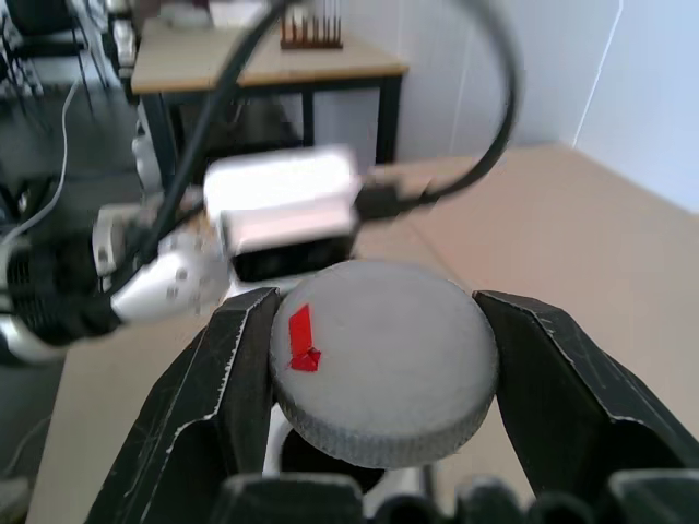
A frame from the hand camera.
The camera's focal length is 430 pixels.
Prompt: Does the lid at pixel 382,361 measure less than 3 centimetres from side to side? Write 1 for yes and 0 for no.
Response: 0

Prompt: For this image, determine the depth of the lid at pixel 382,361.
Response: Looks like 8.3 centimetres.

